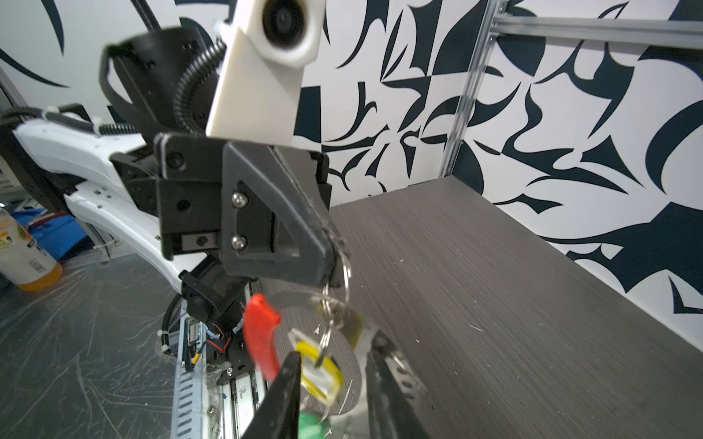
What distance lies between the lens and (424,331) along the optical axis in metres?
0.446

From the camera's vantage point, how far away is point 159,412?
35.2cm

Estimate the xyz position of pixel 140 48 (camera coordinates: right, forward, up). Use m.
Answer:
(-0.115, 0.145, 0.096)

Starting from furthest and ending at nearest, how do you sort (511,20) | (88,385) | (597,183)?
(511,20) → (597,183) → (88,385)

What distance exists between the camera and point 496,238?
2.059 ft

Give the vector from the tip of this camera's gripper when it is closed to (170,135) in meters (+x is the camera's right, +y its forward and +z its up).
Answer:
(-0.073, 0.016, 0.087)

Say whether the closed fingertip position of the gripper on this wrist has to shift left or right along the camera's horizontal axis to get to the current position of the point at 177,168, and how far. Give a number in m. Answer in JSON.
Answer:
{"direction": "left", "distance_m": 0.073}

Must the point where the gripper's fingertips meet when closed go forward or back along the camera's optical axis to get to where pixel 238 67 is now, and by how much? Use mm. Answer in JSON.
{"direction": "forward", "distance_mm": 20}

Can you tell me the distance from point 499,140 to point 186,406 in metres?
0.907

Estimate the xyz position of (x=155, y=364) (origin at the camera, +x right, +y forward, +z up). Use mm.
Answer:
(-290, 399, -216)

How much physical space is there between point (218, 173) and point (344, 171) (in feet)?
2.136

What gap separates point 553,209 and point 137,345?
3.085 ft

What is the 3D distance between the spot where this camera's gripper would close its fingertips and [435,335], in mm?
416

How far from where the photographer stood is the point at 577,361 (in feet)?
1.350

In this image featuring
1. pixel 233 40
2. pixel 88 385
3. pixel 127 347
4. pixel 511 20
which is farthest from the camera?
pixel 511 20

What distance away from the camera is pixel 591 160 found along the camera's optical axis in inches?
21.15

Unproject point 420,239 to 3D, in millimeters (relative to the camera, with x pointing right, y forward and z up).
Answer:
(212, 618, -42)

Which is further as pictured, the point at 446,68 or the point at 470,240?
the point at 446,68

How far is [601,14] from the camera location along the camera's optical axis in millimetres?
474

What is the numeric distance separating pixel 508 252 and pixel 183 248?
2.226 ft

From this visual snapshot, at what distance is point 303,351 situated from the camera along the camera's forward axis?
0.145 meters

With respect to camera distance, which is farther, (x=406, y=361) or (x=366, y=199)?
(x=366, y=199)

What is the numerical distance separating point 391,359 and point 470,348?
435 millimetres

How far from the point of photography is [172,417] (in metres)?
0.348

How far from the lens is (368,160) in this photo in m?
0.768

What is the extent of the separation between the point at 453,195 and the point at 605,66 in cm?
38.8

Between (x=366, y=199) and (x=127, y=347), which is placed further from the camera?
(x=366, y=199)
